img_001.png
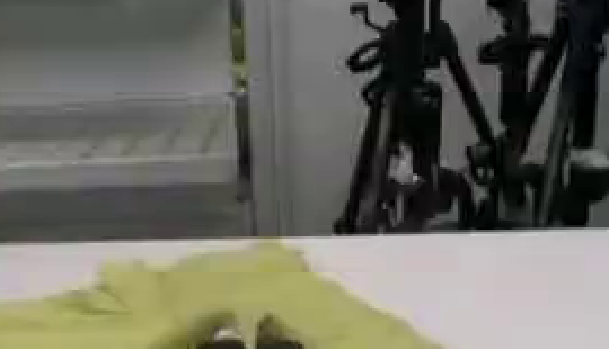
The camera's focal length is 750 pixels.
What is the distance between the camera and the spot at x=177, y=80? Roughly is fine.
140 centimeters

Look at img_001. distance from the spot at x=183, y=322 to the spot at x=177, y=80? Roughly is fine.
100 centimeters

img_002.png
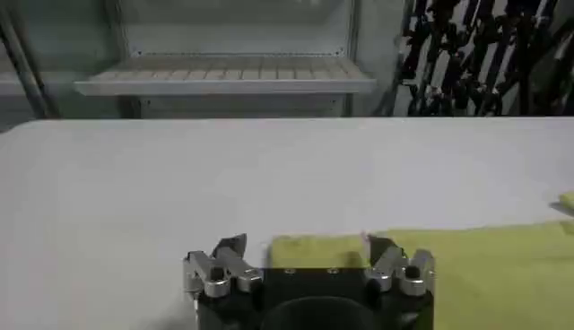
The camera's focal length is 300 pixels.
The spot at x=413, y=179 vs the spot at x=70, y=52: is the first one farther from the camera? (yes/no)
No

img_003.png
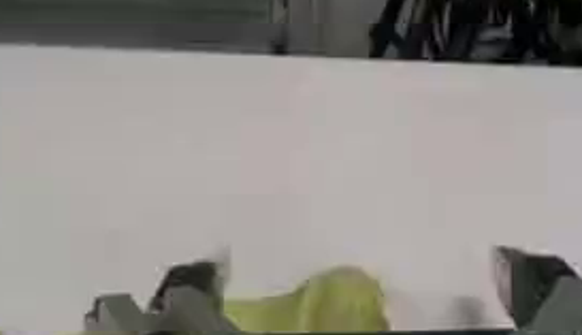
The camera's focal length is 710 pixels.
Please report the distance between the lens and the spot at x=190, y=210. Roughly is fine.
28 centimeters

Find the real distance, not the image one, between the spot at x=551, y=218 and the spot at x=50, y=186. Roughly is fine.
20 centimeters

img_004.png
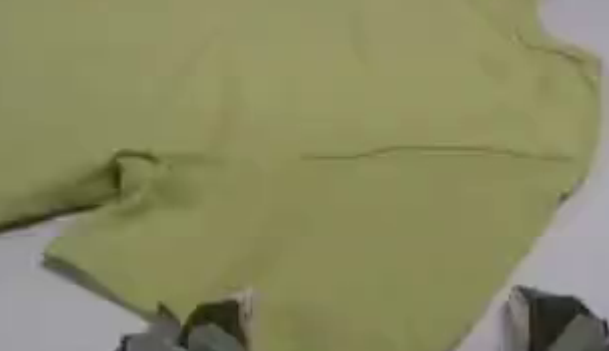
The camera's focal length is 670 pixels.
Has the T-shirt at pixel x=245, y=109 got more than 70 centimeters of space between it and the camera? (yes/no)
No

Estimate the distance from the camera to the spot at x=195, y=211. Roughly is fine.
29 centimeters

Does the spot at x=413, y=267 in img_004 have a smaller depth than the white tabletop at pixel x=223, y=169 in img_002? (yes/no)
Yes

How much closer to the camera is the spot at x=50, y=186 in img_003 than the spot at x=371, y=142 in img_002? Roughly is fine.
12 centimeters

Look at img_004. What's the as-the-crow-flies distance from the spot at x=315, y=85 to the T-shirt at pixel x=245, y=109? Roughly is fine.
5 centimeters

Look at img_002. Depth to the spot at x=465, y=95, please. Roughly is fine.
107 centimeters

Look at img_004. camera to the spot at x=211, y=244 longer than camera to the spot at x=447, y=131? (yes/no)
No

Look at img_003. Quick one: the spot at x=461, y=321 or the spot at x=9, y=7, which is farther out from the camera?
The spot at x=9, y=7

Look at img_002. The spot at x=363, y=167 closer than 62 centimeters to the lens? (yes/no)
Yes

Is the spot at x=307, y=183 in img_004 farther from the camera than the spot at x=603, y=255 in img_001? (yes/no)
No

